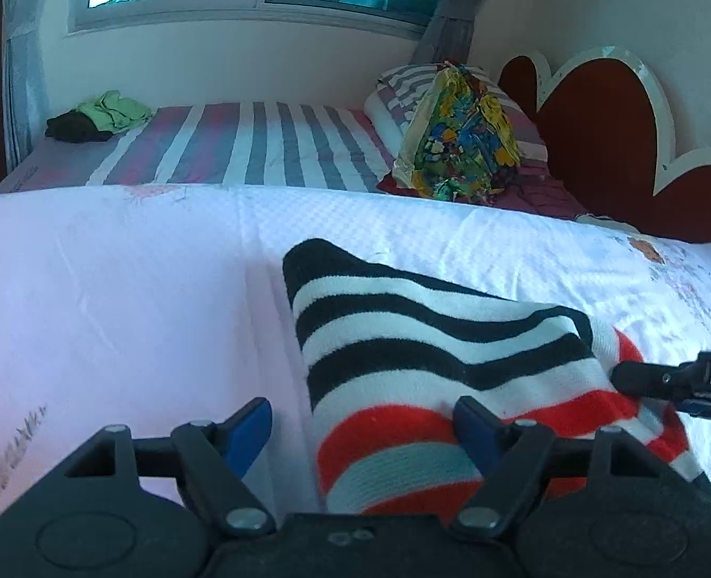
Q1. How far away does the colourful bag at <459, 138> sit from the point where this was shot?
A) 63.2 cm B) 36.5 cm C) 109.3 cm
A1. C

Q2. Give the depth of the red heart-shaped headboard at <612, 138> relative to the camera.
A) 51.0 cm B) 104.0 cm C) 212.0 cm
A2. B

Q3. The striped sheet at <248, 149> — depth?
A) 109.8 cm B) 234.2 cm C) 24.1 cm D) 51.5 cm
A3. A

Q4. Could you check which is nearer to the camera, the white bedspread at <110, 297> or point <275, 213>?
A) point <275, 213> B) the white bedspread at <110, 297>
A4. B

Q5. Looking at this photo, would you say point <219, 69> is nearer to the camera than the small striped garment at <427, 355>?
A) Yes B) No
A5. B

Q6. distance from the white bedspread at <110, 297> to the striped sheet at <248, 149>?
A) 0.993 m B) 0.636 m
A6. A

